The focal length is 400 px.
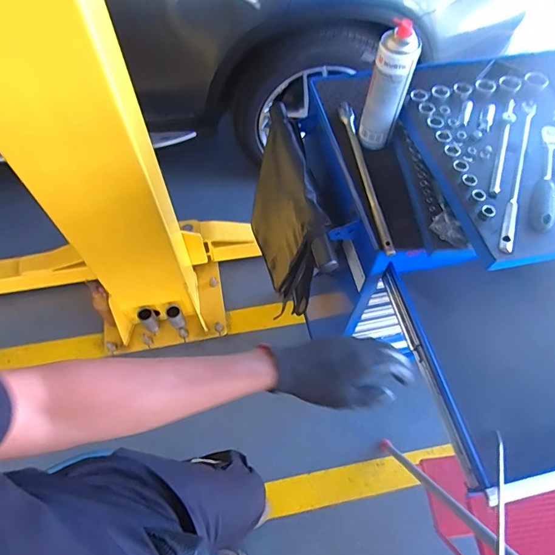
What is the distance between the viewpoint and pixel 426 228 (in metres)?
0.660

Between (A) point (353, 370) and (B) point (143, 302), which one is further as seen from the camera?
(B) point (143, 302)

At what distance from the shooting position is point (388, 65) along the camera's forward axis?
0.648 meters

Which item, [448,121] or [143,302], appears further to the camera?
[143,302]

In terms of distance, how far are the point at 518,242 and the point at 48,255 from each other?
1.606 m

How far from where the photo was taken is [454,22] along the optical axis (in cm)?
142.1

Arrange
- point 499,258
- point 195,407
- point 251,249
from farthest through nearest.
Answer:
point 251,249 > point 499,258 > point 195,407

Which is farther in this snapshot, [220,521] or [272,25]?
[272,25]

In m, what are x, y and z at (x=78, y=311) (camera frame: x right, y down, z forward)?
(-0.844, 0.143, 1.692)

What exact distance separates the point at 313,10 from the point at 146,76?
0.652 m

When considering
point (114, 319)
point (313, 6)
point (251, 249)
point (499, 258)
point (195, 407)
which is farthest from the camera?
point (251, 249)

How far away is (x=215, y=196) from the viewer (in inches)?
79.74

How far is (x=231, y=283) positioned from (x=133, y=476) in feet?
3.930

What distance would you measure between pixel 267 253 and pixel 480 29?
1195mm

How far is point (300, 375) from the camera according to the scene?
0.464 meters

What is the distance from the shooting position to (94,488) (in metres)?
0.468

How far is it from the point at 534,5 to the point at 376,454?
68.78 inches

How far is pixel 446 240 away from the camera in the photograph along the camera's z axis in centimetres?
64.0

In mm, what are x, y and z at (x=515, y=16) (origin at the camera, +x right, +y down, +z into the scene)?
(899, -987, 1509)

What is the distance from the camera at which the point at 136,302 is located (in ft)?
4.803

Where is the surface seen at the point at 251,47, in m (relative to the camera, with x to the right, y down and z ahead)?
(-0.096, -0.833, 1.442)

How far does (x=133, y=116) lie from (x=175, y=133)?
0.243 m

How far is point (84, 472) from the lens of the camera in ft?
1.643
